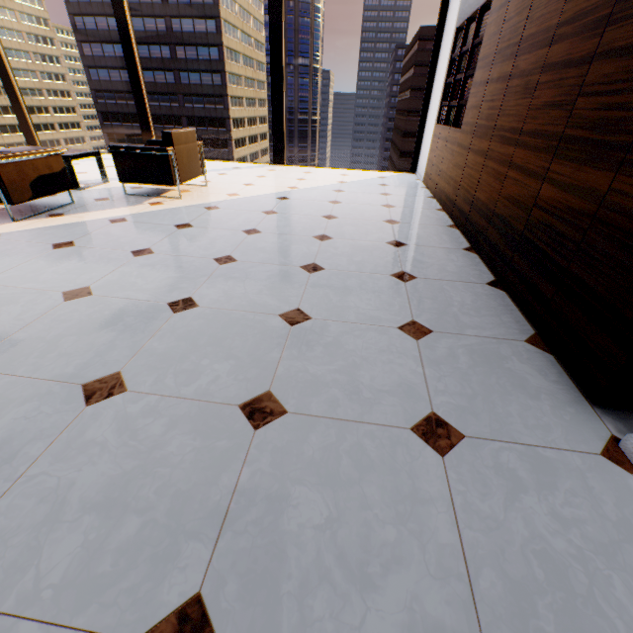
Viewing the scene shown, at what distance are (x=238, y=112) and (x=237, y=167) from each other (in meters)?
67.7

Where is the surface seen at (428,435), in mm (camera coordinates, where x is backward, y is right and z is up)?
(-1313, 466, -495)

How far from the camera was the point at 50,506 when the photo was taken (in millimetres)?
1031

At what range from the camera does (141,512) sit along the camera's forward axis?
103 centimetres

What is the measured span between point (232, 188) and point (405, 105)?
64.0 meters

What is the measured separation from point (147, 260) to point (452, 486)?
2640 millimetres

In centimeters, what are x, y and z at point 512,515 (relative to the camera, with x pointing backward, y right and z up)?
(-106, 66, -67)

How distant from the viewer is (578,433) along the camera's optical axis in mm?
1351

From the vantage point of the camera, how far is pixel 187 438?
1.26 metres

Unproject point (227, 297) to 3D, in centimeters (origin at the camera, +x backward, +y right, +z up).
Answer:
(-219, -61, 13)

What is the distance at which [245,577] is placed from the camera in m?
0.90

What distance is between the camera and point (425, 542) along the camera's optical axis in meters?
0.99

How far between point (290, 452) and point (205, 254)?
2.08 m

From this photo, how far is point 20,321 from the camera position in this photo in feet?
6.10

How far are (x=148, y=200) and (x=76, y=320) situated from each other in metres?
2.91

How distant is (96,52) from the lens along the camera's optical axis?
5550 cm

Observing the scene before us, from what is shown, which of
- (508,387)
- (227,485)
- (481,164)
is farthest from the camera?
(481,164)

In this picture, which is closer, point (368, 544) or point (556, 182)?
point (368, 544)

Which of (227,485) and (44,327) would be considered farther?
(44,327)

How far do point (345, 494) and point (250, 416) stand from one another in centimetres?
50

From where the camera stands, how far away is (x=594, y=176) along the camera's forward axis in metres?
1.60

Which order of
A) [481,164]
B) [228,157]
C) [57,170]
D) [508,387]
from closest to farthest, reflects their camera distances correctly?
[508,387] < [481,164] < [57,170] < [228,157]

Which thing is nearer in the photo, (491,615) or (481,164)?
(491,615)
